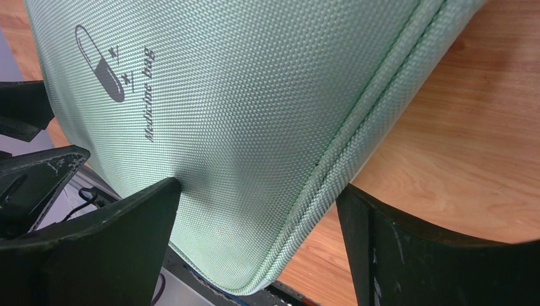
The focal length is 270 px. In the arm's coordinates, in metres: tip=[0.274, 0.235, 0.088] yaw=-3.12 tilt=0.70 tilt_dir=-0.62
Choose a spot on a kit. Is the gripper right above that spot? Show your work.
Kit: pixel (241, 95)
Spot straight below the gripper: (256, 184)
Gap right in the image ≈ 0.014 m (measured in the arm's xy plane; from this camera angle, the point appears left of the landing spot)
Gap up in the image ≈ 0.058 m
Image right, in the arm's axes = (cos(yaw), sin(yaw)) = (cos(-3.12), sin(-3.12)) = (-1.000, -0.022)
Image up, in the arm's axes = (-sin(yaw), cos(yaw)) = (0.022, -1.000)
Move = gap right × image right + gap up × image up = 0.014 × (-1.000, -0.022) + 0.058 × (0.022, -1.000) = (-0.013, -0.058) m
New position = tip + move = (0.274, 0.235) + (-0.013, -0.058) = (0.261, 0.177) m
Length of the move = √((-0.013)² + (-0.058)²) = 0.059 m
Lined up (within 0.02 m)? 0.059 ≥ 0.02, so no
